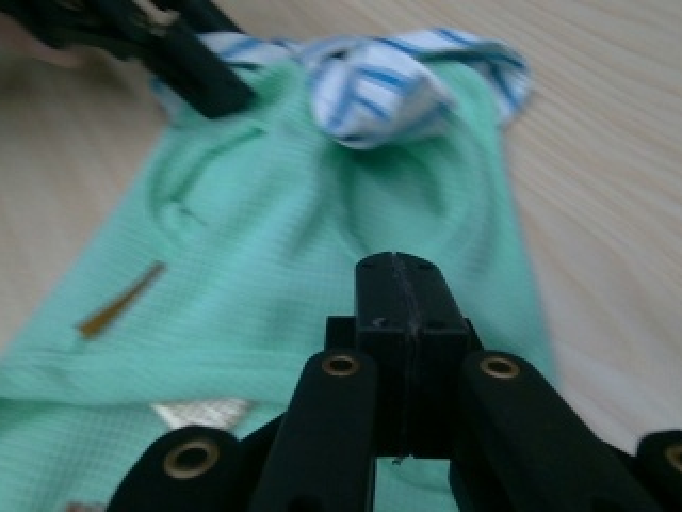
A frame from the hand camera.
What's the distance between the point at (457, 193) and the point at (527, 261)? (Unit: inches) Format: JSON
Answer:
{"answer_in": 1.3}
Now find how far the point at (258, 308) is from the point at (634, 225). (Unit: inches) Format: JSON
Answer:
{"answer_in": 5.0}
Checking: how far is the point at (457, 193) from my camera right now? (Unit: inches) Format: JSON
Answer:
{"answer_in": 6.4}
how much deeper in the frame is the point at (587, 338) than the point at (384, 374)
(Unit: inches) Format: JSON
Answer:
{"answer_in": 2.6}
